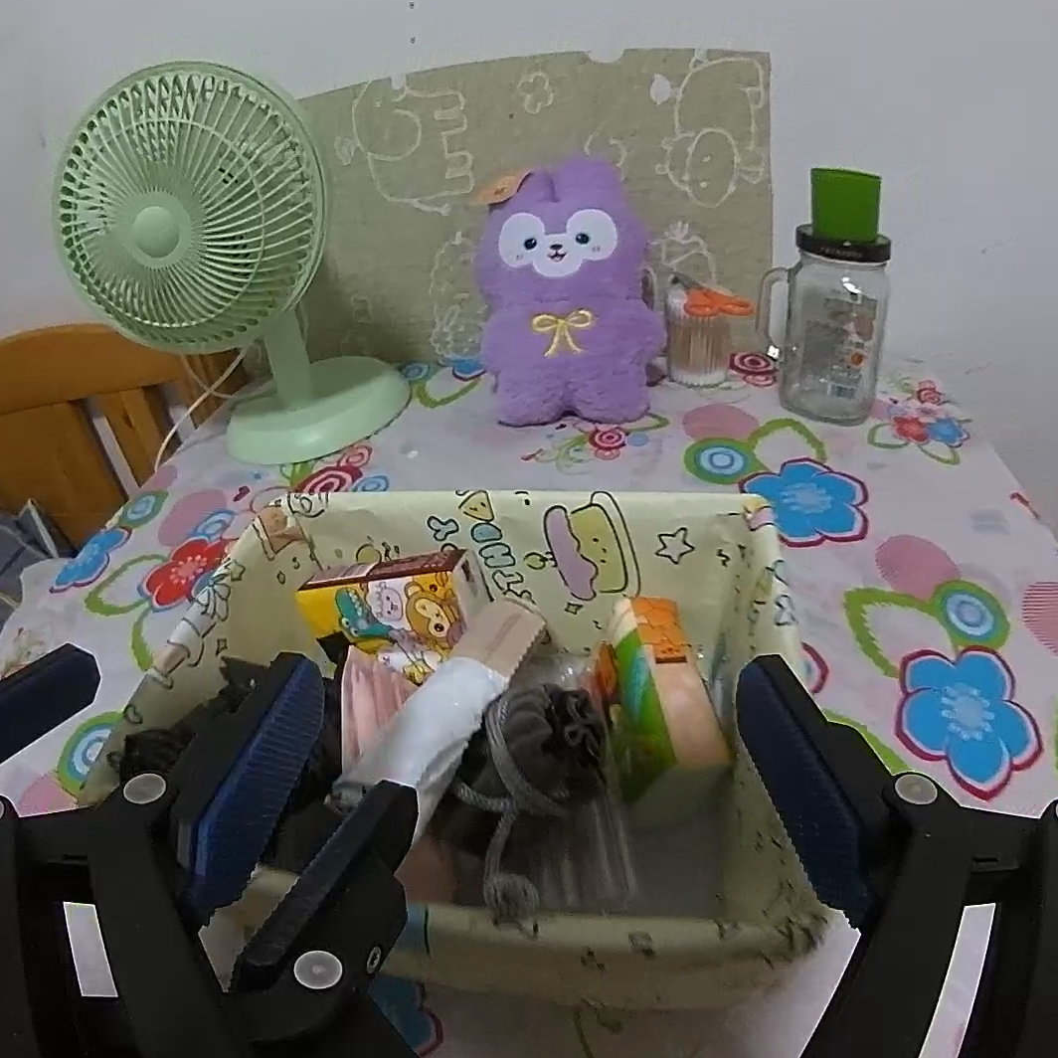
Input: Suppose a depth-based mist overlay is applied to the picture. Which of the orange-green pack @ [661, 694] or the purple plush @ [568, 295] would be hidden less by the mist?
Output: the orange-green pack
Input: For someone facing the lens head-on, which arm, right or left, would have to reach across their body to touch the wooden headboard @ [35, 406]?
Output: left
Input: If they were exactly equal in size, which would fill more of the frame: the orange-green pack @ [661, 694] or the purple plush @ [568, 295]?
Output: the orange-green pack
Input: Suppose a radar at the camera lens pinged once. Would the echo off the grey drawstring pouch @ [543, 732] arrive before the echo off the green desk fan @ [185, 237]?
Output: yes
Input: Printed on a clear overhead transparency and flipped over, which side of the green desk fan @ [185, 237] would the orange-green pack @ [661, 694] show up on, right or left?
Output: left
